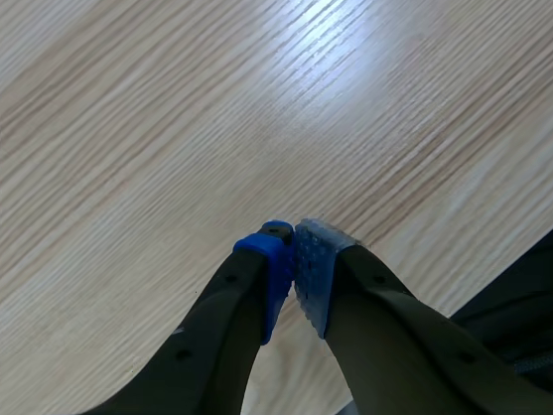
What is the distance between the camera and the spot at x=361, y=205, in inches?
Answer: approx. 6.0 inches
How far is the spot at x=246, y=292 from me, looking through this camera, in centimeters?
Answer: approx. 7.8 centimeters
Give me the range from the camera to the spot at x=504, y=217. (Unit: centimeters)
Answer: approx. 14.5 centimeters
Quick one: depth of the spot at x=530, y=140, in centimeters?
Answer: approx. 14.7 centimeters
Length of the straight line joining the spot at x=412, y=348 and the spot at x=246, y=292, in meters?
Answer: approx. 0.032 meters
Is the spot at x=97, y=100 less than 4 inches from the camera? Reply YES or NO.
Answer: NO
